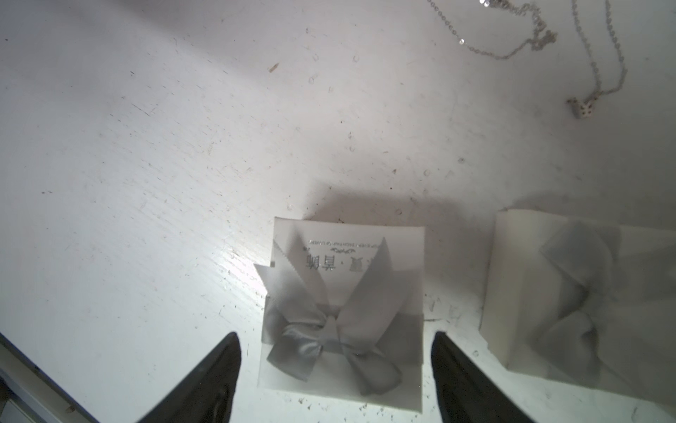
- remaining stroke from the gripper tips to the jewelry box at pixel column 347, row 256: 2.8 cm.
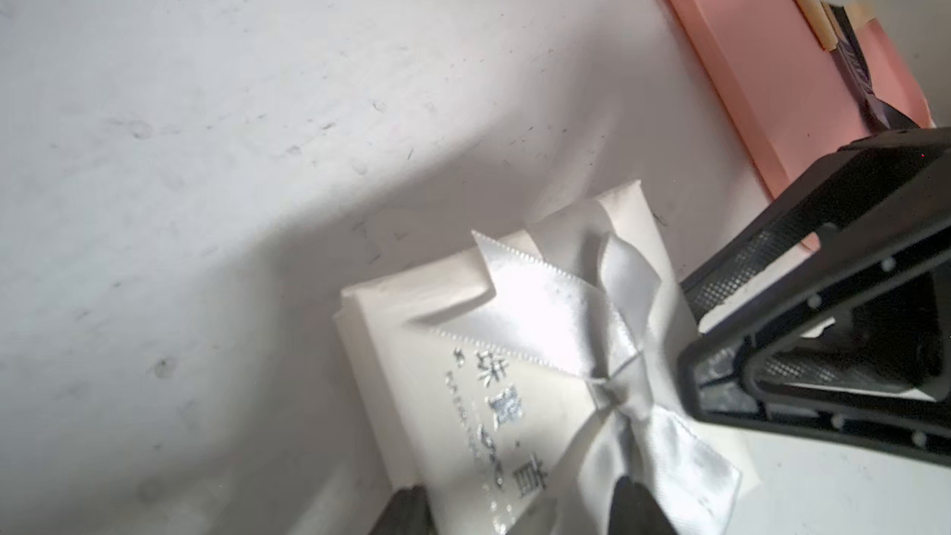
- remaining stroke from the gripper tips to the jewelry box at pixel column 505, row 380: 1.4 cm.
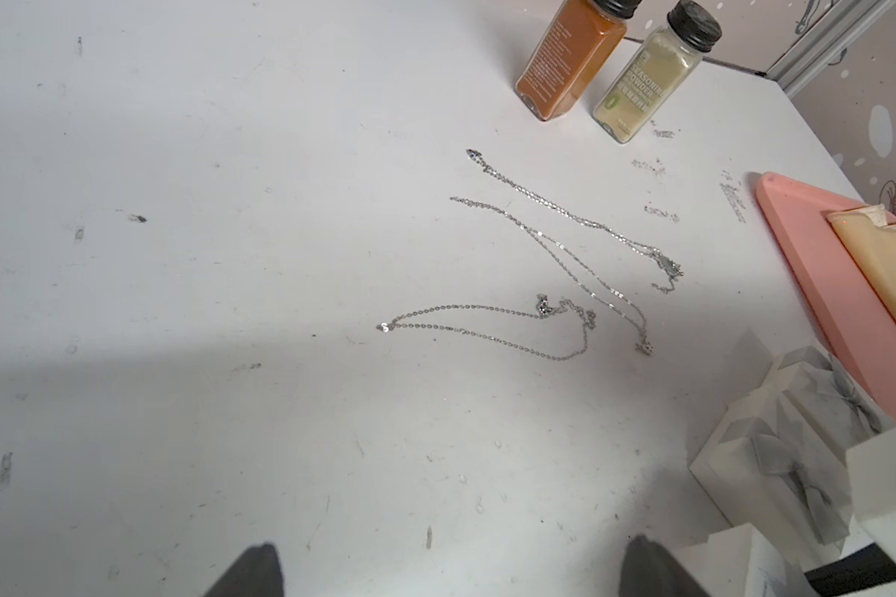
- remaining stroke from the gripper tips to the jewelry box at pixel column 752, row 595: 6.3 cm.
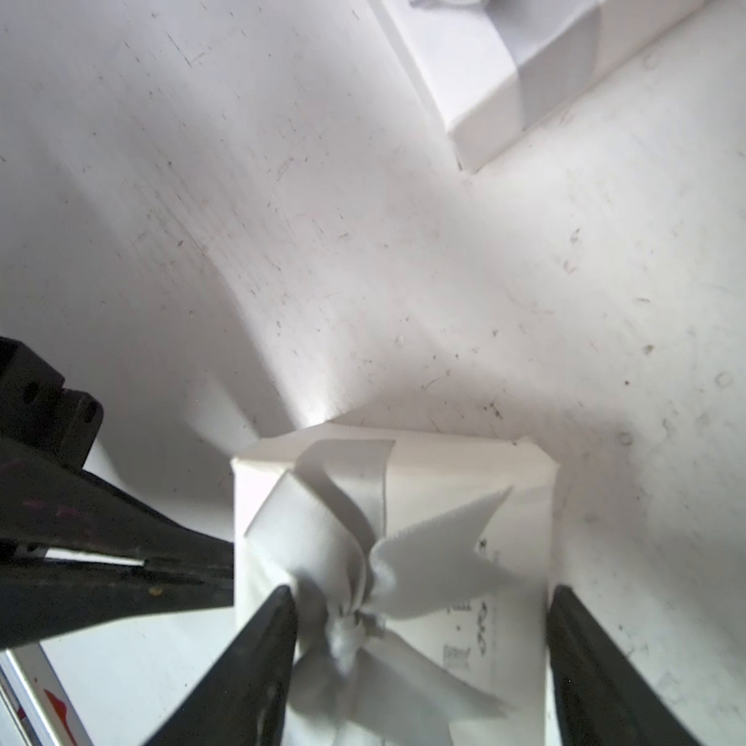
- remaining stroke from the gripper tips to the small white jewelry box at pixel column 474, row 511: 0.7 cm.
